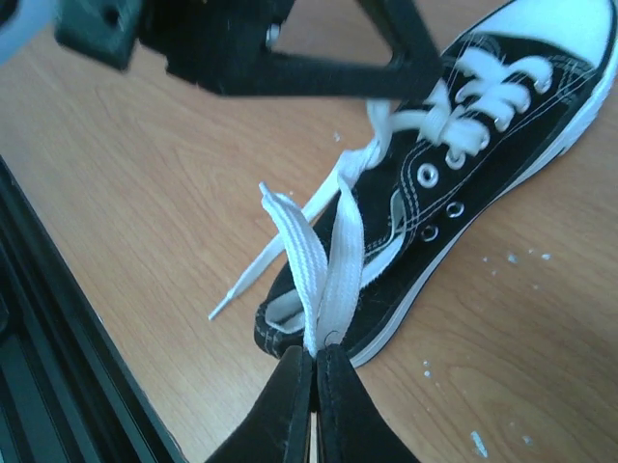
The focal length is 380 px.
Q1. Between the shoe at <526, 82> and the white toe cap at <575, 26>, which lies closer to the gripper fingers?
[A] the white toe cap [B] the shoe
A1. [B]

